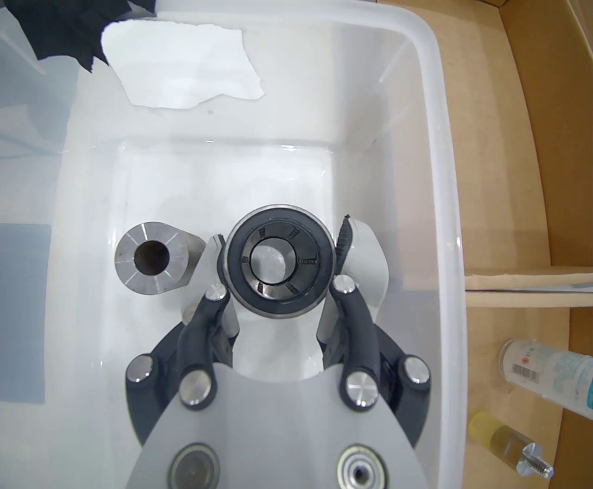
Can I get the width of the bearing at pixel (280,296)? 5.0 cm
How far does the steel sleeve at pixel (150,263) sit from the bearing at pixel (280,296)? 7.4 cm
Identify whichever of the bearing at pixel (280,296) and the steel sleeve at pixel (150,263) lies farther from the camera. the steel sleeve
